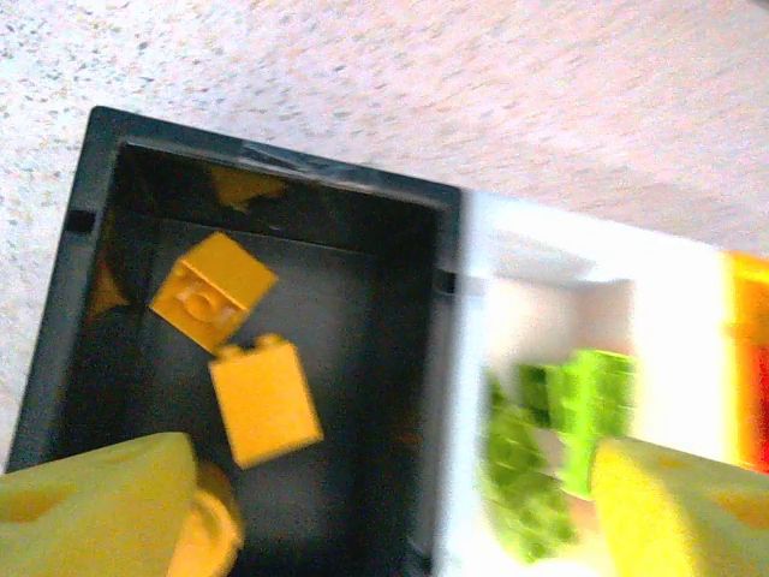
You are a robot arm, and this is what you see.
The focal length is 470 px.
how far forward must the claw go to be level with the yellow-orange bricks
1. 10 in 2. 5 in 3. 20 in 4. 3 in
4.
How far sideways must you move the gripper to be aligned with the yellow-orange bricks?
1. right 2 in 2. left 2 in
2.
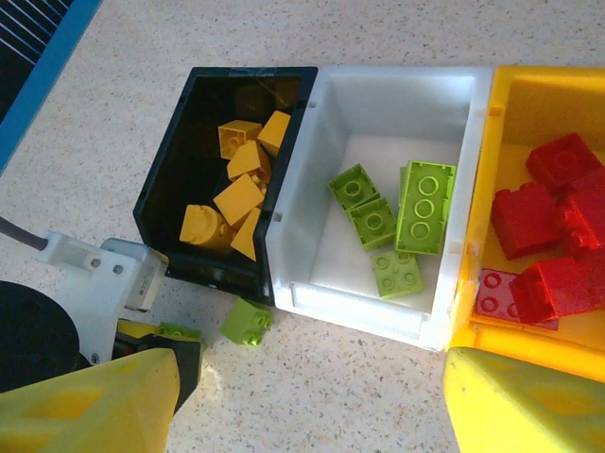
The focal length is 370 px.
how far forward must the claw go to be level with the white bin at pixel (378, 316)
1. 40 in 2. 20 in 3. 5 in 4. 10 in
3.
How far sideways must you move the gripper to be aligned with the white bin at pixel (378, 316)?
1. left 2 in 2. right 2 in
2.
